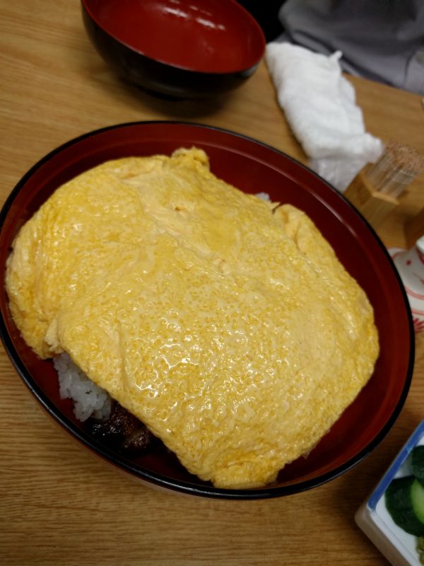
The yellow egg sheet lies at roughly 24.4 centimetres from the camera.
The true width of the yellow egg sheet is 12.7 centimetres.
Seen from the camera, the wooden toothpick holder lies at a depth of 35.2 centimetres.
